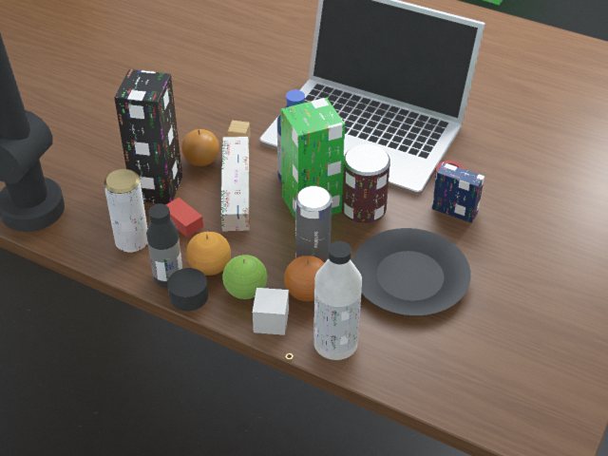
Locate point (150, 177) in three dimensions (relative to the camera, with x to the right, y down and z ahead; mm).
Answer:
(-247, -82, 1535)

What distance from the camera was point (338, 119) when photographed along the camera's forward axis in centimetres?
144.2

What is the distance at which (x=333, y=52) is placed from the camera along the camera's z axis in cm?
175.8

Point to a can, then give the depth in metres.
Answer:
(126, 210), 1.428 metres

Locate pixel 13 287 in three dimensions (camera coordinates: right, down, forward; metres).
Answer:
(-0.810, 0.166, 2.664)

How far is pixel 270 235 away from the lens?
1.52 m

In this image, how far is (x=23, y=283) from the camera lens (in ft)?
8.77

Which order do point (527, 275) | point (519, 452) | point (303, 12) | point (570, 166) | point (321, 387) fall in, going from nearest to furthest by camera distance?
point (519, 452), point (321, 387), point (527, 275), point (570, 166), point (303, 12)

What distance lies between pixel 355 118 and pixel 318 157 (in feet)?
0.93

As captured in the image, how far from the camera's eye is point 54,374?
245.1cm

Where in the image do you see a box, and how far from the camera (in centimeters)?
(312, 151), 144.5 centimeters

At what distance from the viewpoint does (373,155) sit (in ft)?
4.91

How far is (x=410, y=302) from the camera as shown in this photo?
4.644 feet

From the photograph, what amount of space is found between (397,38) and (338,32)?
0.11 m

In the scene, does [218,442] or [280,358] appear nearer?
[280,358]

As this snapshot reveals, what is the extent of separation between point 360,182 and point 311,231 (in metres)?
0.13

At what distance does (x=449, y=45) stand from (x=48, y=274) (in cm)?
149.7

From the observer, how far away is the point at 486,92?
5.893 ft

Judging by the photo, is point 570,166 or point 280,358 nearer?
point 280,358
